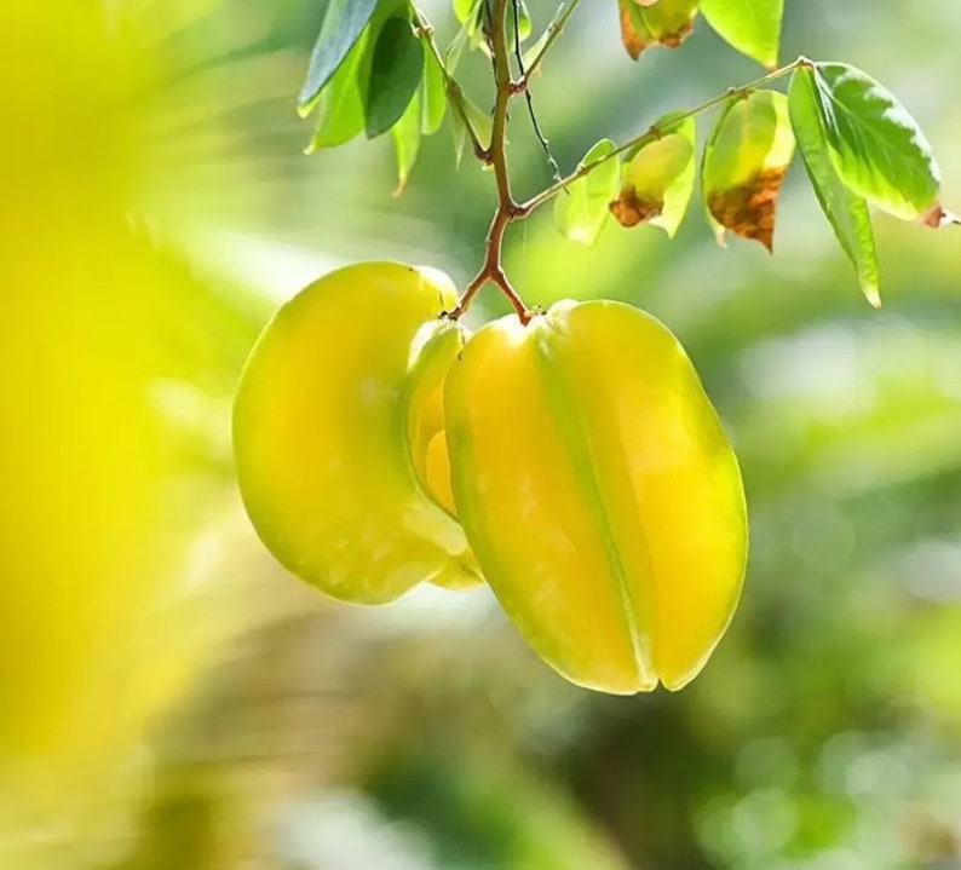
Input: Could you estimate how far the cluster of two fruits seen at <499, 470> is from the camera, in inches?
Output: That's 17.2 in.
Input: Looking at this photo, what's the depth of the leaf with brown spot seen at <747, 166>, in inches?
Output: 19.4 in.
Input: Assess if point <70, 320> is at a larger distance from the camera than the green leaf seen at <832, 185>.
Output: yes
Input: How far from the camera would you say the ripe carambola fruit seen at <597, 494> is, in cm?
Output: 43.8 cm from the camera.
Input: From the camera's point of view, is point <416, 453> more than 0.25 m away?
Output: yes
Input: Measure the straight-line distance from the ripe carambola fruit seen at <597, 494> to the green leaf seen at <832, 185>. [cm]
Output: roughly 10.1 cm
